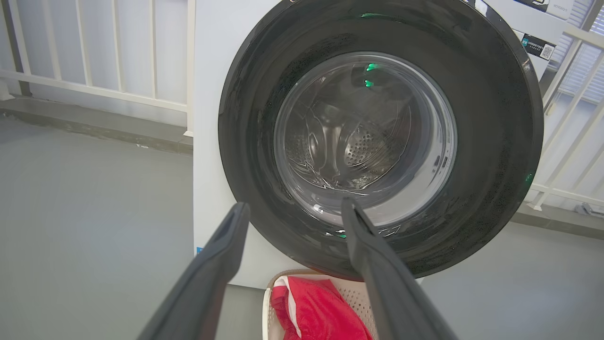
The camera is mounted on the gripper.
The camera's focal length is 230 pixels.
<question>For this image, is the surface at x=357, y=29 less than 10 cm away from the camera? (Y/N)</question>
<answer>N</answer>
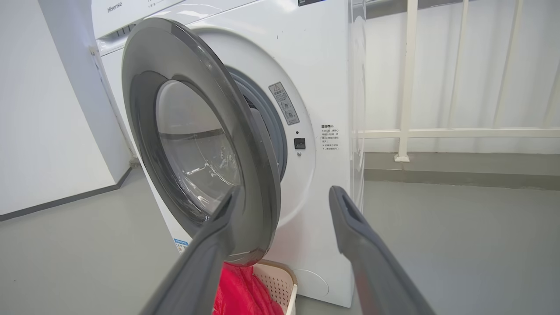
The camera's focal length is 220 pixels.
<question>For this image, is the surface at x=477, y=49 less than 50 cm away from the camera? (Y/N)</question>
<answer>N</answer>
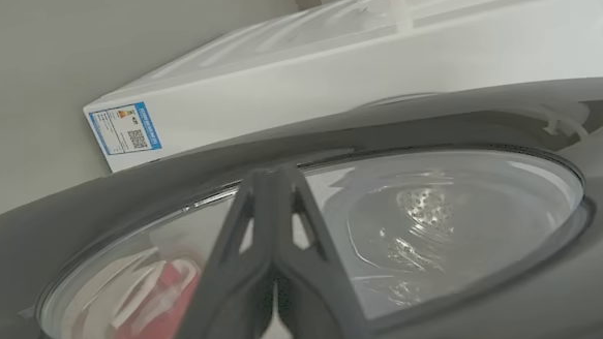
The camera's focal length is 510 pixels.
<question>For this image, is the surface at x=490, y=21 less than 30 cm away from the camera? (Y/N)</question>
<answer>N</answer>
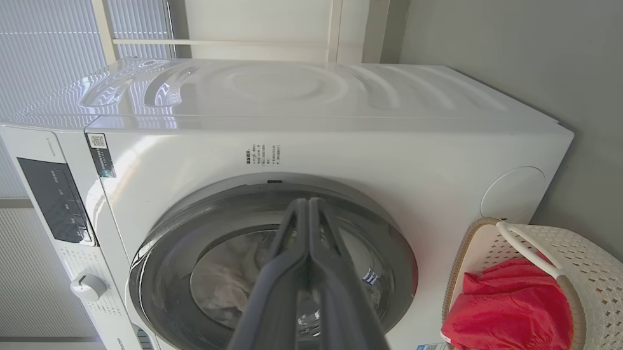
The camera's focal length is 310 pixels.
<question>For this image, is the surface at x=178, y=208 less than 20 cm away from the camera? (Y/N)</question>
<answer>N</answer>
